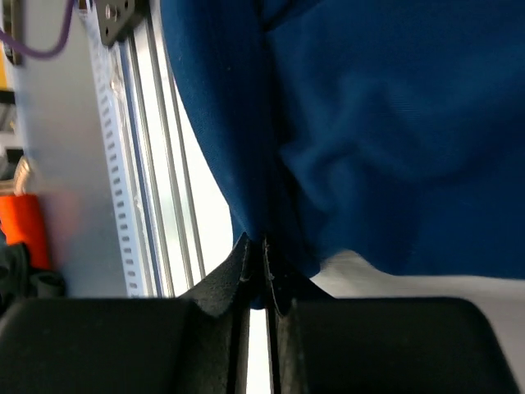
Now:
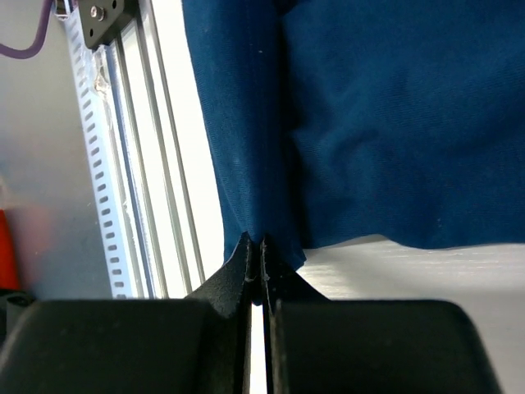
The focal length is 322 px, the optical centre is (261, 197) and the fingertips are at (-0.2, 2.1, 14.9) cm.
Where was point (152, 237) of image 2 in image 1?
[159, 232]
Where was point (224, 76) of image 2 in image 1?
[202, 95]
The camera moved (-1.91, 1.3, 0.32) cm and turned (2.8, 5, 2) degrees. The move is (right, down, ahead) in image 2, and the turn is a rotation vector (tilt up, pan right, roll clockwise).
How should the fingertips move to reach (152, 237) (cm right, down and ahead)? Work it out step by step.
Same point in image 1: (159, 232)
Lens distortion: small
Corrected for the turn = (159, 232) rotated by (-2.8, -5, -2) degrees = (128, 254)
Shift in x = 128 - 152 = -24 px
Pixels from centre = 128 - 261 = -133 px
Depth = (focal length * move right - pixels from centre * move ahead) / shift = (322 * (-1.91) - (-133) * 0.32) / (-24) = (-615.02 - (-42.56)) / (-24) = -572.46 / (-24) = 23.9 cm
Right of the camera = (x - centre x) * depth / focal length = (152 - 261) * 23.9 / 322 = -8.1 cm
Down from the camera = (y - centre y) * depth / focal length = (237 - 197) * 23.9 / 322 = 3.0 cm
Offset = (right, down, depth) - fingertips = (-8.1, 3.0, 23.9) - (-0.2, 2.1, 14.9) = (-7.9, 0.9, 9.0) cm
Between the fingers? no
